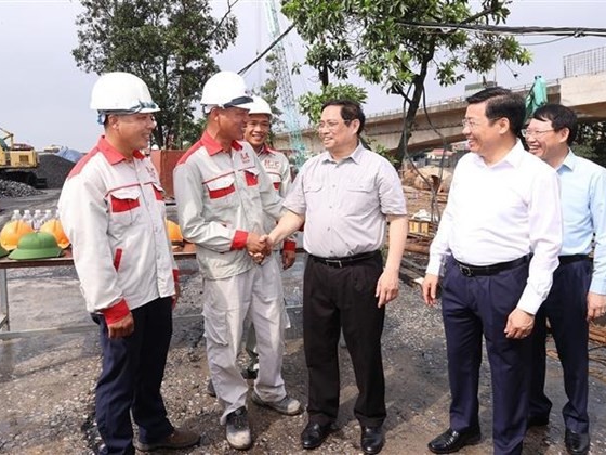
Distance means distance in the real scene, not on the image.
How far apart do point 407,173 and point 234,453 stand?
12.1 m

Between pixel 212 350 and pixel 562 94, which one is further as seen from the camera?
pixel 562 94

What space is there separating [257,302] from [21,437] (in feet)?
5.06

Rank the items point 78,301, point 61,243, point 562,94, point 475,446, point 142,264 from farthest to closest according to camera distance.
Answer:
point 562,94 > point 78,301 > point 61,243 > point 475,446 > point 142,264

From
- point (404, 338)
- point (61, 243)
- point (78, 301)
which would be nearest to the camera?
point (61, 243)

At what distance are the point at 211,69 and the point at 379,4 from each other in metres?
14.1

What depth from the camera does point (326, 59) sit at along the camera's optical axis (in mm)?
6393

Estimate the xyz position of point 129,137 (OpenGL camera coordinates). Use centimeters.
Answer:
(-79, 41, -233)

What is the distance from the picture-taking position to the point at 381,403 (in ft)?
9.13

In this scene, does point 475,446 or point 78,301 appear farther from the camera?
point 78,301

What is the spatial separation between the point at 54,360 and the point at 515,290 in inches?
135

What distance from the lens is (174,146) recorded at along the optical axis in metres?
19.7

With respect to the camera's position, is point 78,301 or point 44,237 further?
point 78,301

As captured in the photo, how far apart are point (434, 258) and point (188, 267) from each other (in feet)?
17.3

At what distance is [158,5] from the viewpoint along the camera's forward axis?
1813cm

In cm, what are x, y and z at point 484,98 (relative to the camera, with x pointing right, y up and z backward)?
(81, 58, -232)

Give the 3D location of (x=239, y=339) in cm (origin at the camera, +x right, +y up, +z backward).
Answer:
(-35, -61, -282)

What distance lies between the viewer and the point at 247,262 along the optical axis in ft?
9.24

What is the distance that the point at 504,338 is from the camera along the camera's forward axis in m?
2.37

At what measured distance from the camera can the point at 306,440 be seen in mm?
2788

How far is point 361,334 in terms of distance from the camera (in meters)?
2.66

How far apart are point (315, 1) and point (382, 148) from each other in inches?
78.6

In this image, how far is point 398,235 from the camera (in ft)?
8.63
